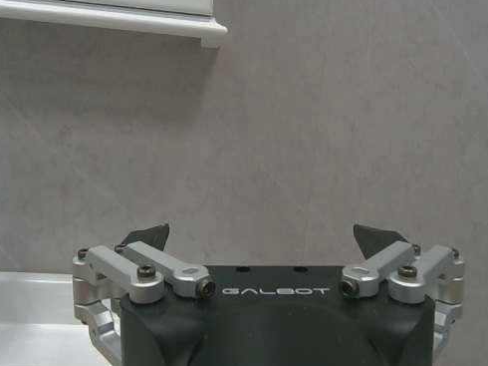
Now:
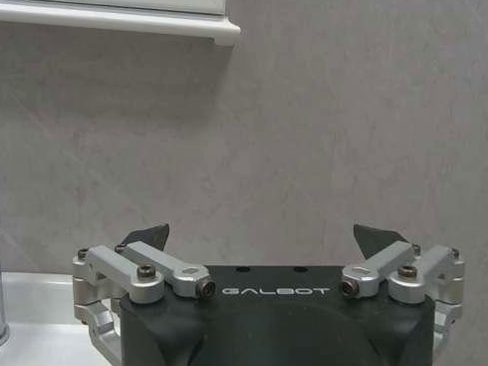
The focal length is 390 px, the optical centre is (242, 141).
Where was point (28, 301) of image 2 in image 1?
[8, 301]
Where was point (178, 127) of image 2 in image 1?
[164, 126]
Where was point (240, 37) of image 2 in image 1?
[226, 37]
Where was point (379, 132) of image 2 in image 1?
[358, 133]
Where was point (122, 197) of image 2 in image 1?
[107, 195]
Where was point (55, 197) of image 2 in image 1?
[39, 195]
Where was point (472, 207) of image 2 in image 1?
[446, 207]
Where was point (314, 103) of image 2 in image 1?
[296, 104]
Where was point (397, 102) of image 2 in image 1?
[375, 104]
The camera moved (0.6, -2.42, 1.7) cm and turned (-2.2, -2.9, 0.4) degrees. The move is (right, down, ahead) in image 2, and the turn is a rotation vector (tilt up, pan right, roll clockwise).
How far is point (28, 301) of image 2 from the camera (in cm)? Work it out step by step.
In image 1: (8, 301)
Lens distortion: small
With the camera's turn undone = (8, 301) rotated by (2.2, 2.9, -0.4) degrees = (38, 281)
Shift in y = 281 - 301 = -20 px
Pixels from centre = 281 - 141 = 140 px
Depth = (focal length × move down - pixels from centre × move ahead) / shift = (390 × (-2.42) - 140 × 1.7) / (-20) = (-943.8 - 238) / (-20) = -1181.8 / (-20) = 59.1 cm
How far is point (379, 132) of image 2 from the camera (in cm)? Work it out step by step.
In image 1: (358, 133)
Lens distortion: small
With the camera's turn undone = (358, 133) rotated by (2.2, 2.9, -0.4) degrees = (380, 117)
Shift in y = 117 - 132 = -15 px
Pixels from centre = 117 - 141 = -24 px
Depth = (focal length × move down - pixels from centre × move ahead) / shift = (390 × (-2.42) - (-24) × 1.7) / (-15) = (-943.8 - (-40.8)) / (-15) = -903 / (-15) = 60.2 cm
